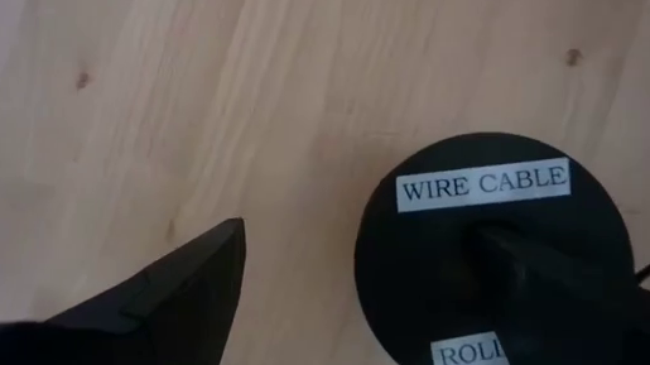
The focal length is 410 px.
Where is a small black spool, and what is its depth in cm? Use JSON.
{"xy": [449, 288], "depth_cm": 11.0}
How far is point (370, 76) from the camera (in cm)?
13.9
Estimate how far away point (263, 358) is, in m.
0.140
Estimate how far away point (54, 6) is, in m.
0.155
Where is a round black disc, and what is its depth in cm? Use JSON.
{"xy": [452, 190], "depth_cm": 10.9}
